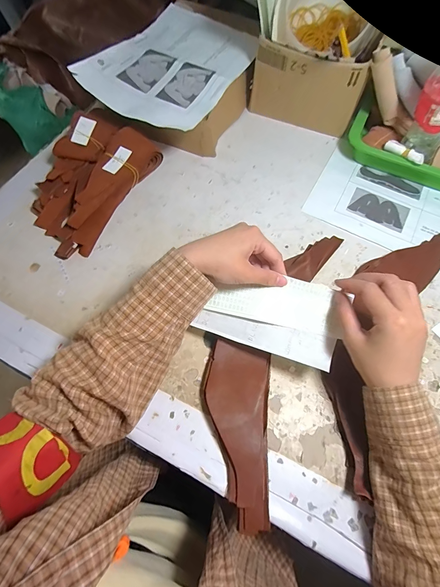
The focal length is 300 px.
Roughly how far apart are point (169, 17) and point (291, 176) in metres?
0.387

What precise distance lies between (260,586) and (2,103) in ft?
4.312

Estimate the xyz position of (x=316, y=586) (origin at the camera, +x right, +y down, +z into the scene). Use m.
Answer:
(0.224, 0.682, 0.691)

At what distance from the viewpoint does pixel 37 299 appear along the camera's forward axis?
15.44 inches

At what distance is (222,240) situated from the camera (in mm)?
306

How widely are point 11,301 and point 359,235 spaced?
50.1 cm

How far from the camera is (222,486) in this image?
31.0 cm

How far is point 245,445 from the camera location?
0.312 metres

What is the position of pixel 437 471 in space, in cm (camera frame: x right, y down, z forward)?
(18.4, 15.0, 25.1)

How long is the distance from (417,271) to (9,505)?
50.6 centimetres

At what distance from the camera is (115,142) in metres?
0.465

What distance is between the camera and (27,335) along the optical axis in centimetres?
37.5

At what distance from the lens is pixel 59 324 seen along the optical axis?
382mm

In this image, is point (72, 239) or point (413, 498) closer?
point (413, 498)

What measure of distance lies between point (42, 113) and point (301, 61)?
34.61 inches

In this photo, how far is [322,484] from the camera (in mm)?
316

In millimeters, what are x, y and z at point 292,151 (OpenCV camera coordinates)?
(129, -252, 527)

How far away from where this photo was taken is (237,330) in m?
0.349

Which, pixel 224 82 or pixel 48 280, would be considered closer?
pixel 48 280

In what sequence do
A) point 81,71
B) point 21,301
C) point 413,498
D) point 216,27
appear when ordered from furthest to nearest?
point 216,27 > point 81,71 > point 21,301 > point 413,498

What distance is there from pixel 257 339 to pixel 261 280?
7.0 cm

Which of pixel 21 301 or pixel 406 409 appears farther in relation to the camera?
pixel 21 301

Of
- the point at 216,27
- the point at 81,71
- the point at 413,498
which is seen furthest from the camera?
the point at 216,27
